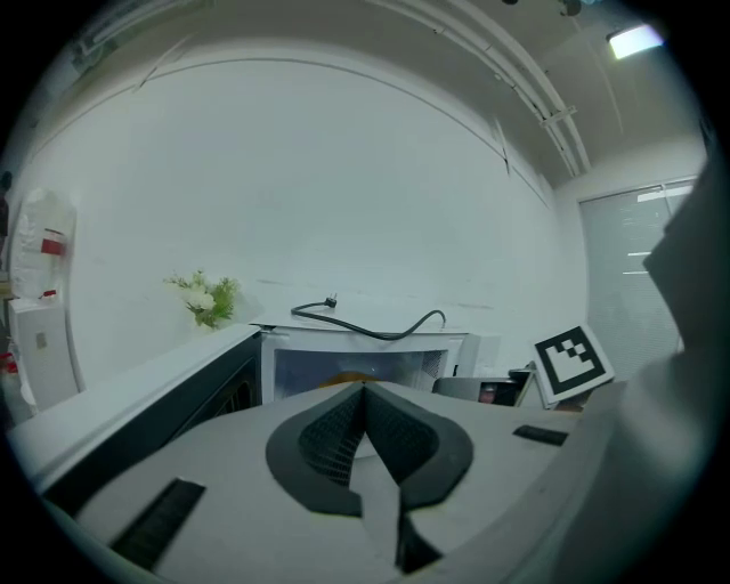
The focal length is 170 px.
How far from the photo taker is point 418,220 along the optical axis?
64.5 centimetres

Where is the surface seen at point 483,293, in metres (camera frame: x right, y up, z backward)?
(0.584, -0.011, -0.765)

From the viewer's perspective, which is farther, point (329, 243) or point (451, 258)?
point (451, 258)

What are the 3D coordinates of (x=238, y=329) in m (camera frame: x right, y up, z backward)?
(-0.144, -0.043, -0.167)

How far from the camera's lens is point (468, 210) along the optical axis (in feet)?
2.432

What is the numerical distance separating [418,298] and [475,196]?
67.2cm

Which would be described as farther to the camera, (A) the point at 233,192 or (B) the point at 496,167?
(B) the point at 496,167

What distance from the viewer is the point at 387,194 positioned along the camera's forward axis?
604mm

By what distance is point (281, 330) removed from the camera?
0.665ft

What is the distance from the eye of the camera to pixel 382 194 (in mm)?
598

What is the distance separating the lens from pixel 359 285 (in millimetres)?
573

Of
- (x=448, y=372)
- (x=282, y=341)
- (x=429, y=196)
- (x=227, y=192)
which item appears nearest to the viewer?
(x=282, y=341)

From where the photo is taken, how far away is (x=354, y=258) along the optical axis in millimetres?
567

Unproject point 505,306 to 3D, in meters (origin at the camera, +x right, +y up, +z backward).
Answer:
(0.809, -0.085, -0.836)

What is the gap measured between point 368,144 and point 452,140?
0.569m

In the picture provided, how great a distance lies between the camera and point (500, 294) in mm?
816

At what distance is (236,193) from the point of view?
0.442 m

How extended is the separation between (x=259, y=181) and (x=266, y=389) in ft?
1.996

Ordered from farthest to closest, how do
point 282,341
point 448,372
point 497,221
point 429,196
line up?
point 497,221
point 429,196
point 448,372
point 282,341

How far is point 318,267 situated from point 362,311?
20.4cm

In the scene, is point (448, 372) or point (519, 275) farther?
point (519, 275)

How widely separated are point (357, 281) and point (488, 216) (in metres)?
0.843

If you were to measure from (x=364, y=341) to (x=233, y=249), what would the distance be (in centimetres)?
50.4
